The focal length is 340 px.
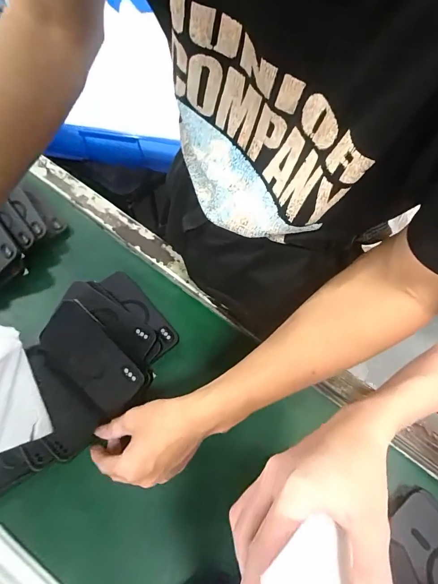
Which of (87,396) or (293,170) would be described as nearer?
(293,170)

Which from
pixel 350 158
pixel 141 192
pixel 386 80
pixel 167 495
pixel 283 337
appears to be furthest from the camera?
pixel 141 192

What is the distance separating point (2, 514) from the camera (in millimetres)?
365

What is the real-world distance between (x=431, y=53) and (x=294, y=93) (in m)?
0.088

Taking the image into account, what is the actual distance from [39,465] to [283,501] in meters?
0.277

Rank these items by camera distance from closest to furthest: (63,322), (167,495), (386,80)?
(386,80) → (167,495) → (63,322)

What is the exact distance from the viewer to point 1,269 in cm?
48.0

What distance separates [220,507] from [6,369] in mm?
276

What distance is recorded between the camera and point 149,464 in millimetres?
321

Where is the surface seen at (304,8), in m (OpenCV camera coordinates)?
(0.043, -0.143, 0.170)

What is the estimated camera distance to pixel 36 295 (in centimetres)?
49.8

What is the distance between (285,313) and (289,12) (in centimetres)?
26.5

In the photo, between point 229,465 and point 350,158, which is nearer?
point 350,158

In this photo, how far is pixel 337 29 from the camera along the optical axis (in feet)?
0.542

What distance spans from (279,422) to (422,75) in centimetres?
36.1

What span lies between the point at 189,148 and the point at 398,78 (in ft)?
0.711

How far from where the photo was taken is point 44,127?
323 millimetres

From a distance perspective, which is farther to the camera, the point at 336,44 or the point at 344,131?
the point at 344,131

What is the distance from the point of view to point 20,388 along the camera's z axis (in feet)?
1.253

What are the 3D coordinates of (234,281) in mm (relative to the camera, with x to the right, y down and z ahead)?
(18, -12, 382)

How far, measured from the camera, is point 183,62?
0.242 meters

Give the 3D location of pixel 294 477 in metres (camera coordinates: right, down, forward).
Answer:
(0.050, 0.123, 0.223)

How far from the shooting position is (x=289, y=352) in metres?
0.288
